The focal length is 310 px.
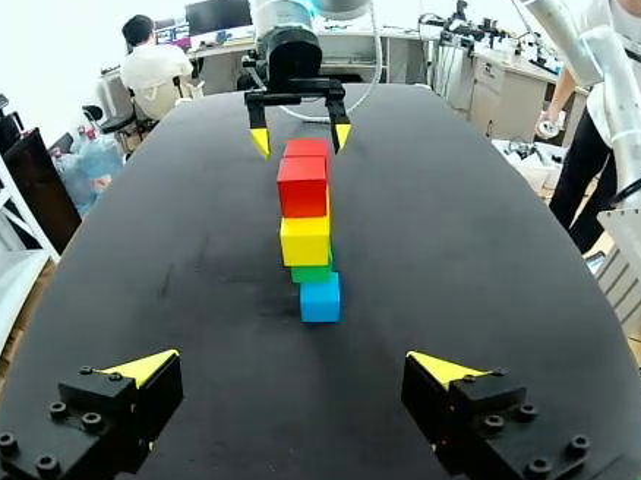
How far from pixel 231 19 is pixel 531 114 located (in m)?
2.564

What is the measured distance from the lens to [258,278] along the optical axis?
0.283 metres

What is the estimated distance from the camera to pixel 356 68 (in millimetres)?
2556

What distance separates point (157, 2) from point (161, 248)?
3.117 m

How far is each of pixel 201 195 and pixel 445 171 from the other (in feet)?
1.144

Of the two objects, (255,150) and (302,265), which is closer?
(302,265)

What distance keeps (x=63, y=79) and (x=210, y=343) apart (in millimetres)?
2710

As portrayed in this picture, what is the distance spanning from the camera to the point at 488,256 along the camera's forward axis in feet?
0.983

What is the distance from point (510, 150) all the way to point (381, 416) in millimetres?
2039

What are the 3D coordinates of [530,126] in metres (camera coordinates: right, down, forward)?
(1.478, -0.778, 1.672)

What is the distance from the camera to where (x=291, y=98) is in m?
0.391

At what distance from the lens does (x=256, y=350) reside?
229 mm

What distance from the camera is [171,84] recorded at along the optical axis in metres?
1.667

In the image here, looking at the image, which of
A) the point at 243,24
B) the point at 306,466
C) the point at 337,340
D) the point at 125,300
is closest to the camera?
the point at 306,466

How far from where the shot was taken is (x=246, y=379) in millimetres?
210

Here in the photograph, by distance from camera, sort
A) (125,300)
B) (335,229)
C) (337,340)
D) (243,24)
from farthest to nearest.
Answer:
(243,24)
(335,229)
(125,300)
(337,340)

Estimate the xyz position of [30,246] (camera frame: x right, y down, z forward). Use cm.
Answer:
(-167.9, 3.3, 119.6)

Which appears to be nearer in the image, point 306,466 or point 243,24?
point 306,466

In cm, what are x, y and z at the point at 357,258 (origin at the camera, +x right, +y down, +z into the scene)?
(3.7, 1.8, 30.1)

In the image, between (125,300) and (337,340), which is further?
(125,300)

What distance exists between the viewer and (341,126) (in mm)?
377

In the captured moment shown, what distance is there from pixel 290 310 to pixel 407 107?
0.546 meters

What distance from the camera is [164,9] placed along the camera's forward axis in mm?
2041
